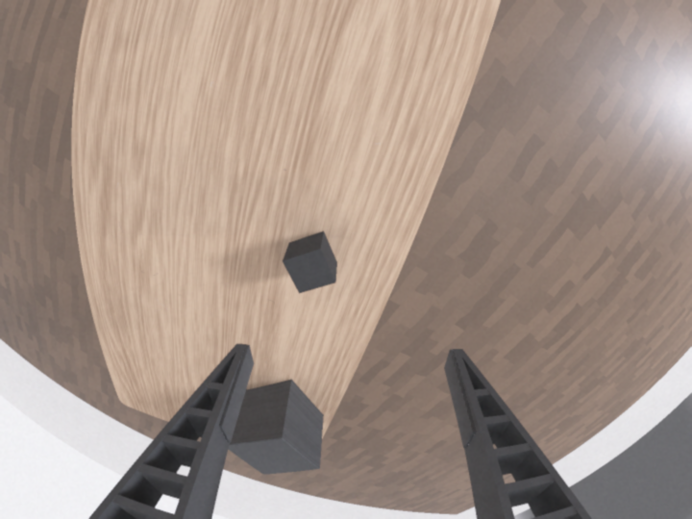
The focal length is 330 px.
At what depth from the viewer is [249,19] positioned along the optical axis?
131 mm

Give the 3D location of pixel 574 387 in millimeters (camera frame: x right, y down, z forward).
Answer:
(244, 137, 274)

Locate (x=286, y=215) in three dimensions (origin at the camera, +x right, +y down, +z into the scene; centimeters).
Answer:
(-3.4, -2.5, 18.5)

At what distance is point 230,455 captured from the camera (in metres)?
0.339

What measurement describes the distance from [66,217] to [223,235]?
13.8 cm

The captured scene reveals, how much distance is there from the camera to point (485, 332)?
0.752 ft

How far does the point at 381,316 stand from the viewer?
22.1cm

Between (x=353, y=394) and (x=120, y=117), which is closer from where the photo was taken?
(x=120, y=117)

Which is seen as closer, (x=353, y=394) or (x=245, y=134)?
(x=245, y=134)

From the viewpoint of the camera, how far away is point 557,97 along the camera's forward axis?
14.5cm

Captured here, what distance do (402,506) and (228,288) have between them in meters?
0.472

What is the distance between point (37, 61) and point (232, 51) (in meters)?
0.160

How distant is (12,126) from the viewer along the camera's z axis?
14.5 centimetres

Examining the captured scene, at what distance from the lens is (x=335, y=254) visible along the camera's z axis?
0.647 feet

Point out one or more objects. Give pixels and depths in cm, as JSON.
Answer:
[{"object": "block", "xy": [310, 262], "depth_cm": 17.4}, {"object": "cube", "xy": [278, 430], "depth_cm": 21.3}]

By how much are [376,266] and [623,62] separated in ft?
0.704

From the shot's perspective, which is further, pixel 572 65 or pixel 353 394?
pixel 353 394

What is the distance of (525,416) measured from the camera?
0.294 metres
